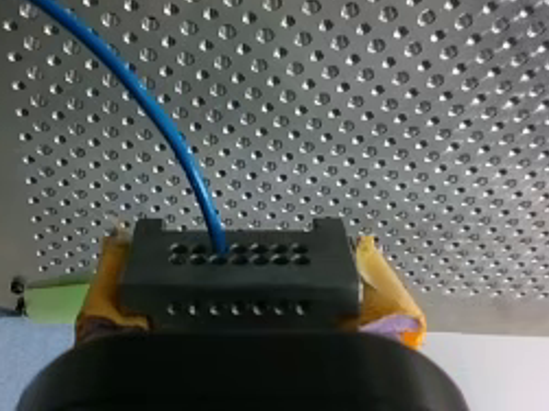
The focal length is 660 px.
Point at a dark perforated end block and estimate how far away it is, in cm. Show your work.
Position in the image: (281, 285)
Edges: (123, 274), (357, 274)
Size in pixels = 357 - 123 = 234 px
Real size ~ 4.0 cm
Distance from the camera = focal length * real size / size in pixels = 660 * 4.0 / 234 = 11.3 cm
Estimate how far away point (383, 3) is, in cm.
33.1
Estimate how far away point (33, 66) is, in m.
0.35
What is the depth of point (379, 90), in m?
0.38
